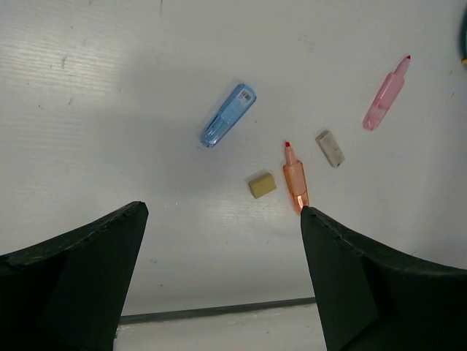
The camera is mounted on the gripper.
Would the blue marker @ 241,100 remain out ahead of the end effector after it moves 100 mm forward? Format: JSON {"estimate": true}
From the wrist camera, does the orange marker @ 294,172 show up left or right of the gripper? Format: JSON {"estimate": "right"}
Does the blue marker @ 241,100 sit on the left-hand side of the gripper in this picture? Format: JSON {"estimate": false}
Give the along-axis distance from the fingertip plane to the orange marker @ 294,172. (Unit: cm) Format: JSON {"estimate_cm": 17.1}
